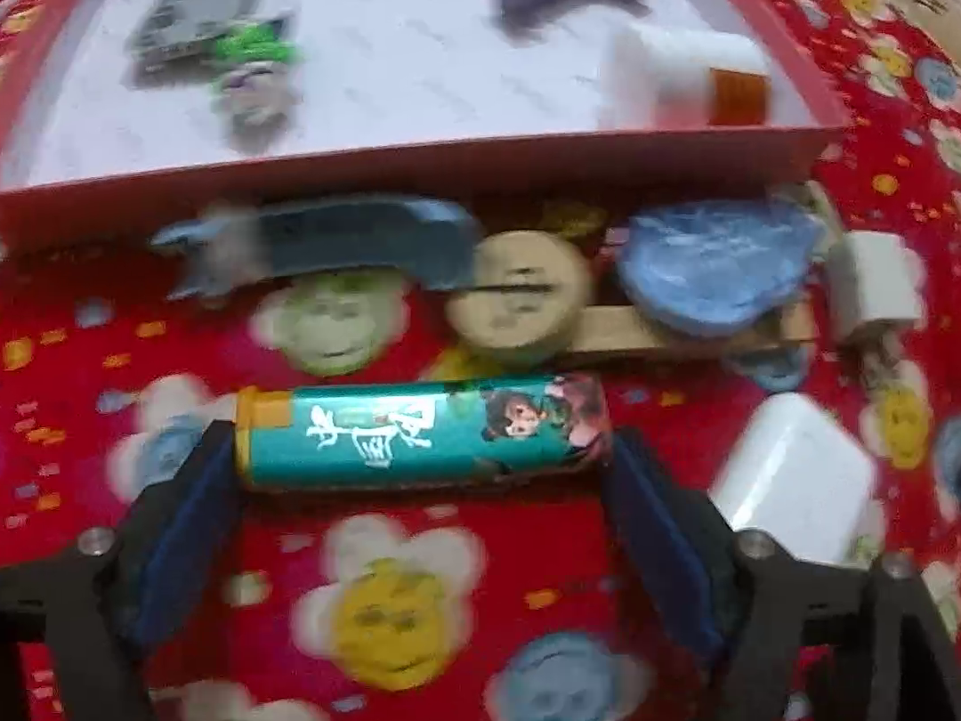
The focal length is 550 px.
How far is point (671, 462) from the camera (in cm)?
11.8
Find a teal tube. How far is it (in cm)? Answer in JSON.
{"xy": [423, 433], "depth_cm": 11.0}
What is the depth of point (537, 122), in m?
0.17
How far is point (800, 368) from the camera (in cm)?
13.0
